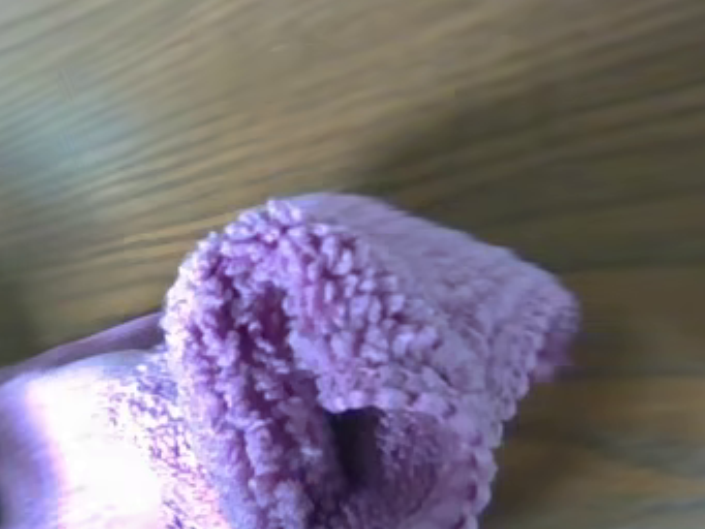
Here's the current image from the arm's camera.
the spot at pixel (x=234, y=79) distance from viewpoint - 22.3 centimetres.
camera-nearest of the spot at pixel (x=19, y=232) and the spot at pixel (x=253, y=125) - The spot at pixel (x=253, y=125).
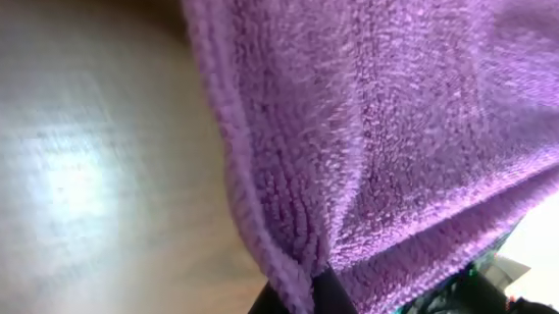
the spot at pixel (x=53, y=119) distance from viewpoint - 9.8 centimetres.
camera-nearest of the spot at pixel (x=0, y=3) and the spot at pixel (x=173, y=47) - The spot at pixel (x=0, y=3).
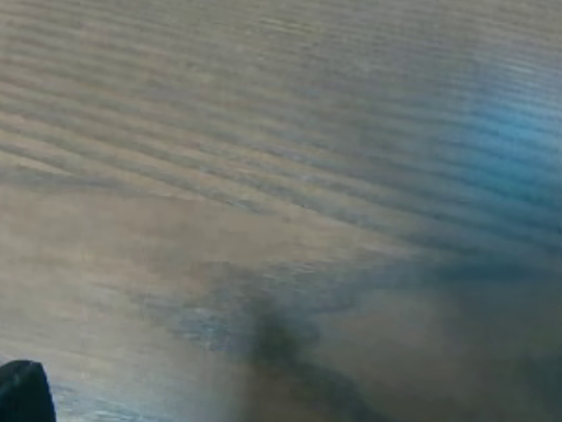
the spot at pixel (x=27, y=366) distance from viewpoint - 9.4 centimetres.
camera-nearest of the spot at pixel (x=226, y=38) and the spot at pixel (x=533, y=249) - The spot at pixel (x=533, y=249).
